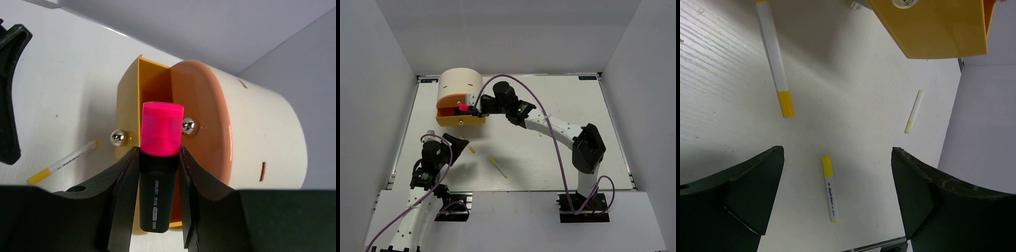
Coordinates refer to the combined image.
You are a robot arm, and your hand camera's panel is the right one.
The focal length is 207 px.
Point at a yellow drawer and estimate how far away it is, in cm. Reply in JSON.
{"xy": [932, 26], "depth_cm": 17.2}
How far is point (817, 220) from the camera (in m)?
0.32
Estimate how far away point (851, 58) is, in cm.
31.1
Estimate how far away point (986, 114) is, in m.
0.81
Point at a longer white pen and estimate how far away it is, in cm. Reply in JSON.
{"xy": [774, 58], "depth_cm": 21.3}
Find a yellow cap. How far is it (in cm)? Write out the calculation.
Position in the image: (827, 166)
Edge pixels: (825, 155), (829, 177)
Size in the image = √((829 - 825)² + (177 - 155)²) = 22 px
True size ≈ 3.3 cm
Distance from the camera = focal length × true size / size in the image = 207 × 3.3 / 22 = 31.0 cm
